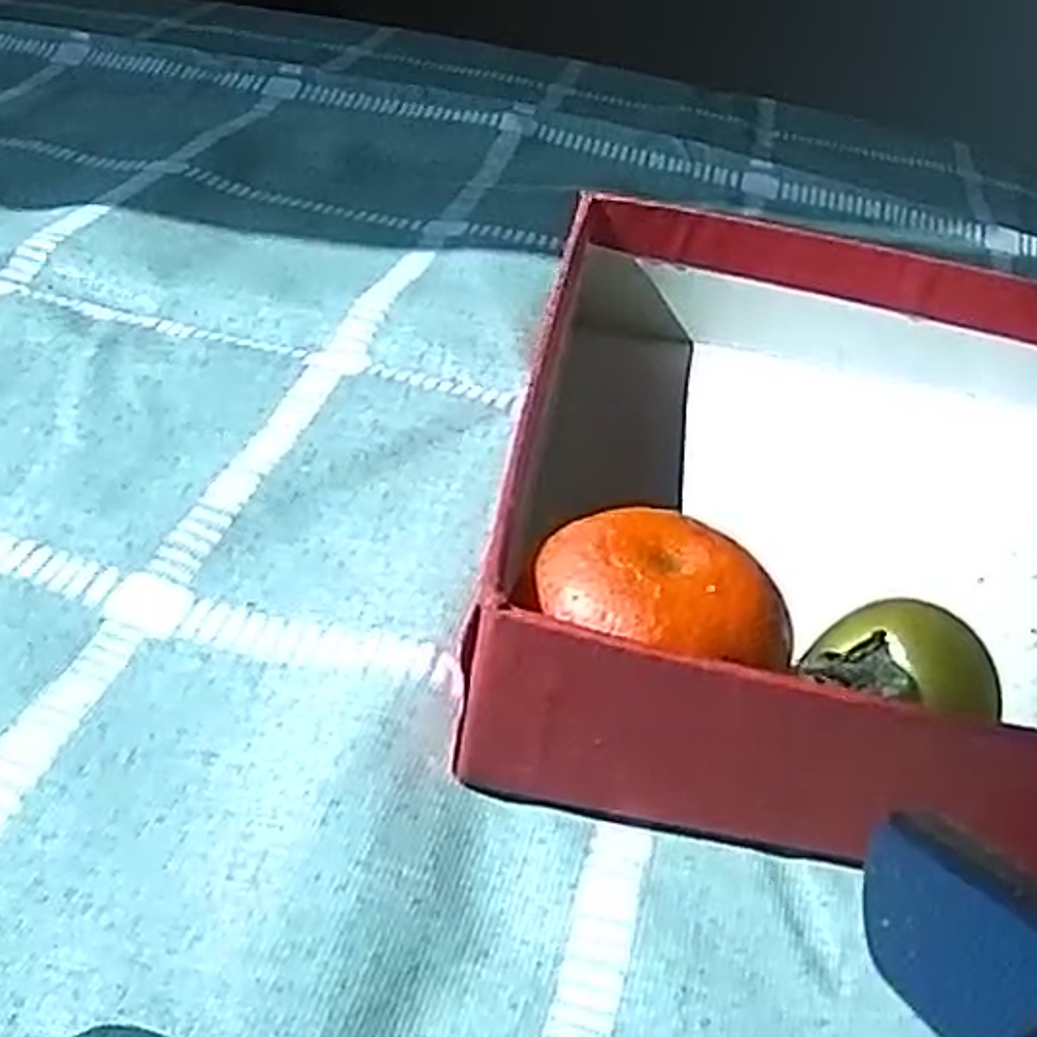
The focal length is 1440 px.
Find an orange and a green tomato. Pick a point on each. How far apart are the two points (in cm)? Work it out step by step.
Orange: at (652, 577), depth ≈ 21.1 cm
Green tomato: at (899, 646), depth ≈ 20.4 cm
Gap across the image ≈ 3.8 cm
Depth gap = 21.1 − 20.4 = 0.7 cm
Straight-line distance = √(gap across the image² + depth gap²) = √(3.8² + 0.7²) = 3.9 cm
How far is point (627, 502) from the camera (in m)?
0.292
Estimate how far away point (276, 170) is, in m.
0.449
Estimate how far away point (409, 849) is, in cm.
20.2
